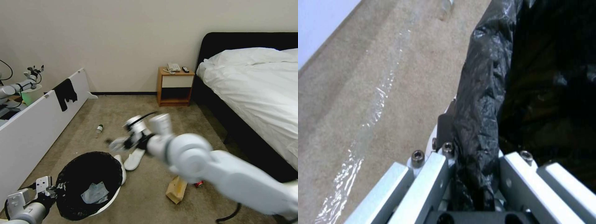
camera-to-spot at pixel [320, 122] distance: 44.7 centimetres
the spot at pixel [378, 37] camera depth: 63.6 centimetres
camera depth of the spot at pixel [353, 53]: 57.5 centimetres
direct distance the spot at pixel [353, 53]–the spot at pixel [453, 67]: 39.7 centimetres
